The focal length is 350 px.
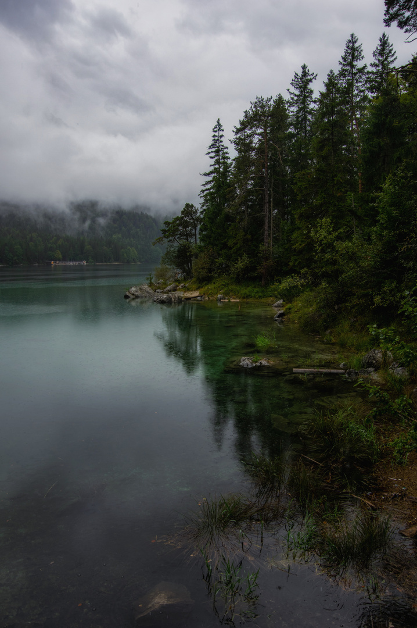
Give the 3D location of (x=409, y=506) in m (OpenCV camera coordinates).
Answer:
(3.14, 3.01, 5.52)

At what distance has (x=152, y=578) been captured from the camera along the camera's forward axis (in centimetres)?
462

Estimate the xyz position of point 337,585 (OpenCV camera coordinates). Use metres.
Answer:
(1.57, 3.30, 4.30)

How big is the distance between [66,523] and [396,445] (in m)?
5.30

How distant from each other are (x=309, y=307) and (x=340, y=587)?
1864cm

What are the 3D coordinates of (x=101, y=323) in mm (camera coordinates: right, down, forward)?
(-7925, 709, 26109)

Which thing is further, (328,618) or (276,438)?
(276,438)

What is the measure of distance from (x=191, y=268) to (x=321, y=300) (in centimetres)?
3674

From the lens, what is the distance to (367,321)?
591 inches

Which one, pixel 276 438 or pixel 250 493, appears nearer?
pixel 250 493

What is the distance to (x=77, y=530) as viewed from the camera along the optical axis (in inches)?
219

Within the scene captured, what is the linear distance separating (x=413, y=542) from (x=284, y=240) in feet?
112

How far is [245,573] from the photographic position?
181 inches

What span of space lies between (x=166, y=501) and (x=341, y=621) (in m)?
3.24

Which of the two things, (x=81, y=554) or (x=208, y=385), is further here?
(x=208, y=385)

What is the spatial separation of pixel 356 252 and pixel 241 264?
2323 centimetres

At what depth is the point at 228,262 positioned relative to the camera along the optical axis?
41844 millimetres

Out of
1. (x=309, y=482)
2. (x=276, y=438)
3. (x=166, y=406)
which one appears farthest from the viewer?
(x=166, y=406)

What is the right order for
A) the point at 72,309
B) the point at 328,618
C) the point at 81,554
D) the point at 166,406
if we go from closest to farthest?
the point at 328,618 < the point at 81,554 < the point at 166,406 < the point at 72,309

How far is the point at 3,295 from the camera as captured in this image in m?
44.6

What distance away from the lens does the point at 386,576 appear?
168 inches

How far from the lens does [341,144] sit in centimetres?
2291

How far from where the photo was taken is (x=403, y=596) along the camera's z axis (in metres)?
3.97
